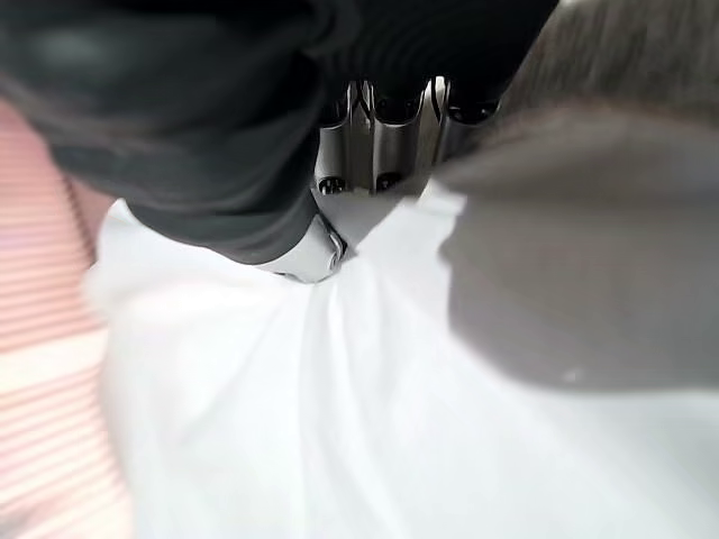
the depth at the spot at (110, 128)? Answer: 68 mm or so.
Is the camera more than 38 mm away from the spot at (41, 109)? Write 1 for yes and 0 for no. Answer: 1
How far from the camera would you say the spot at (269, 156) is? Answer: About 92 mm from the camera.
the spot at (329, 53) further from lens than the spot at (187, 60)
Write 1 for yes and 0 for no. Answer: 1
So how far away from us is the spot at (263, 115) in this picture? Answer: Around 80 mm.
distance camera the spot at (398, 53) Answer: The spot at (398, 53) sits about 101 mm away.
